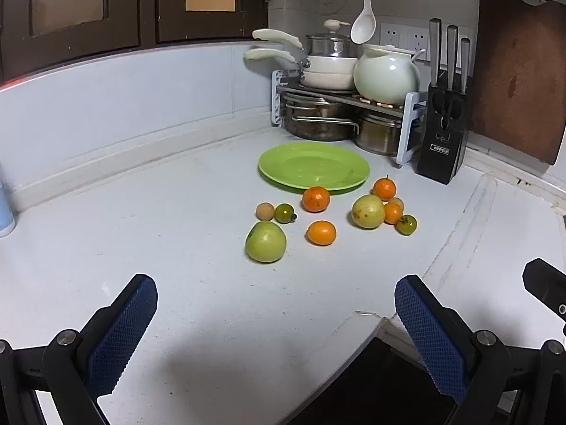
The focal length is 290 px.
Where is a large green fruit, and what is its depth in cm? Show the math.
Location: (267, 241)
Opposite edges: (245, 242), (286, 242)
Apparent size = 286 - 245 = 41 px
Real size: about 4.8 cm
Depth = focal length * real size / apparent size = 290 * 4.8 / 41 = 34.0 cm
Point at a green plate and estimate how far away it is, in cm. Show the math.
Location: (296, 165)
Opposite edges: (258, 162), (369, 170)
Apparent size = sqrt((369 - 258)^2 + (170 - 162)^2) = 111 px
Real size: about 22.0 cm
Depth = focal length * real size / apparent size = 290 * 22.0 / 111 = 57.5 cm
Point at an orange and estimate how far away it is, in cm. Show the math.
Location: (322, 232)
Opposite edges: (306, 232), (336, 232)
Apparent size = 336 - 306 = 30 px
Real size: about 3.9 cm
Depth = focal length * real size / apparent size = 290 * 3.9 / 30 = 37.7 cm
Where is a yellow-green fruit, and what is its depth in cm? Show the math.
Location: (369, 213)
Opposite edges: (368, 194), (368, 228)
Apparent size = 228 - 194 = 34 px
Real size: about 4.8 cm
Depth = focal length * real size / apparent size = 290 * 4.8 / 34 = 40.9 cm
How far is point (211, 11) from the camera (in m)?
0.638
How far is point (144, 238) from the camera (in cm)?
38.3
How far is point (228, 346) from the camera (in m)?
0.244
